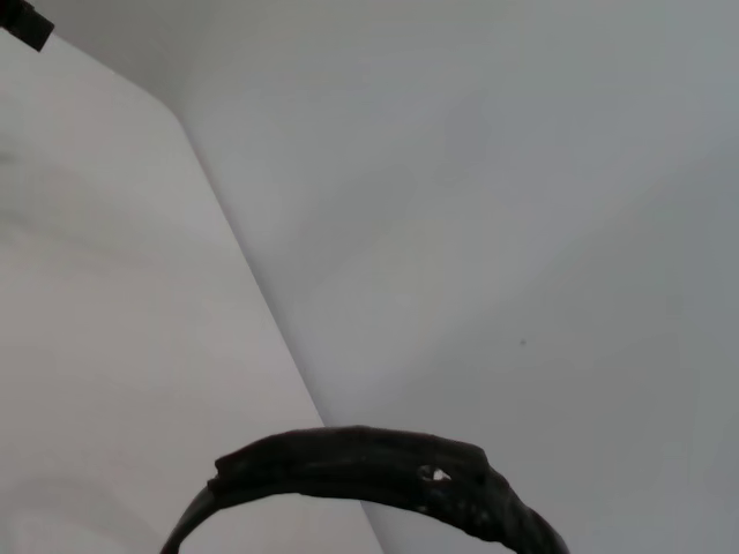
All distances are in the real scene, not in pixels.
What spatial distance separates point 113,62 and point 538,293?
65.3 centimetres

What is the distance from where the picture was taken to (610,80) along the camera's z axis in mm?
472

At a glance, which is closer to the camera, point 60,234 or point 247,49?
point 60,234

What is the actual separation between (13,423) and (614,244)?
13.66 inches

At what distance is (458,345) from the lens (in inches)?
19.13

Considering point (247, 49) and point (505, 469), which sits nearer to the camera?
point (505, 469)

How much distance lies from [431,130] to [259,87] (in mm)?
223

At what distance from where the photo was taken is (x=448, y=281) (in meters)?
0.505

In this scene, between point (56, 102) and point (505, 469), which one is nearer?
point (505, 469)

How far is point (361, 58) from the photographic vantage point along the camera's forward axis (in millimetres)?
616

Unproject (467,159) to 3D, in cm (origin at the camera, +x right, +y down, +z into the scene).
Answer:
(6.7, -8.9, 52.3)

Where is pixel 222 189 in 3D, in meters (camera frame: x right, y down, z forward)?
(-0.151, -0.087, 0.681)

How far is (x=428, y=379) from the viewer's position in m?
0.493

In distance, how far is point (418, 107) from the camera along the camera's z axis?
564mm

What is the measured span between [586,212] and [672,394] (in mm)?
127

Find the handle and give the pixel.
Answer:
(370, 468)

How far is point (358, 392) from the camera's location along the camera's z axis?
52.4 cm

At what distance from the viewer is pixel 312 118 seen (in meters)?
0.633
